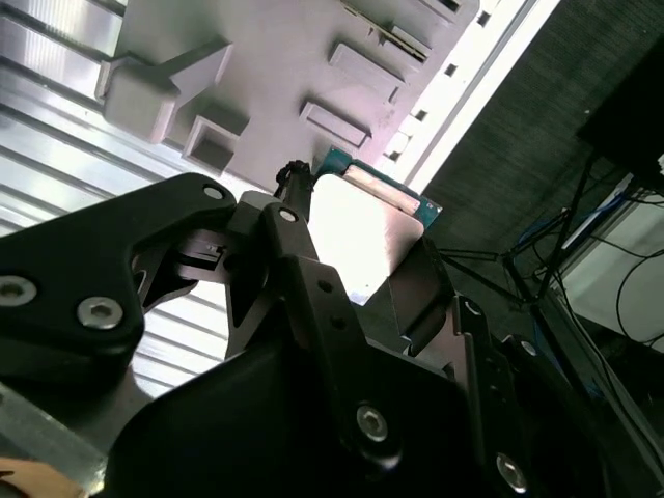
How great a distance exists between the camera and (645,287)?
1.297 m

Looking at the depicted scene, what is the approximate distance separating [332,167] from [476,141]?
3.842 feet

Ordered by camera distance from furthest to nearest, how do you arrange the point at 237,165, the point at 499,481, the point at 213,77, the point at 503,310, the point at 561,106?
the point at 503,310 > the point at 561,106 > the point at 237,165 > the point at 213,77 > the point at 499,481

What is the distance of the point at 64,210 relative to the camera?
38.9 cm

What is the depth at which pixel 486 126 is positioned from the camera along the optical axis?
1.167 m

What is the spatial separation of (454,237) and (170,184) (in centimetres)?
134.6

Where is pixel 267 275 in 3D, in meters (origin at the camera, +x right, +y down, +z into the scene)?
(-0.016, 0.007, 0.101)

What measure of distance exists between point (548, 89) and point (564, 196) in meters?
0.351

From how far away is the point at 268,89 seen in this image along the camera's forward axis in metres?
0.319

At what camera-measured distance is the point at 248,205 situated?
11.7cm

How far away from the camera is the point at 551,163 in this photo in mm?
1225

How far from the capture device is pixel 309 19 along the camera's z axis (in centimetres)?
29.2

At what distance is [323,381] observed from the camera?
0.223ft

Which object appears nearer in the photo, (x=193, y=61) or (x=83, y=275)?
(x=83, y=275)

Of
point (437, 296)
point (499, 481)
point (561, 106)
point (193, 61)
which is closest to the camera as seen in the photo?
point (499, 481)

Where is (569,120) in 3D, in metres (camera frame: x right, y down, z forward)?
(0.675, -0.354, 1.153)

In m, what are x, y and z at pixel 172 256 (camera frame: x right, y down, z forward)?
(-0.039, 0.003, 0.102)

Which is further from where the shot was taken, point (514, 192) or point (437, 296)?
point (514, 192)

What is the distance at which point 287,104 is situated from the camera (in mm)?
325

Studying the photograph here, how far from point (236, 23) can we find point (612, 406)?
1140 millimetres

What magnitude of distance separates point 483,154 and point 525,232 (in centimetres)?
33.0

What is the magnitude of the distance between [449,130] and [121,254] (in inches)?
12.24

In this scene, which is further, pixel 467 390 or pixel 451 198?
pixel 451 198
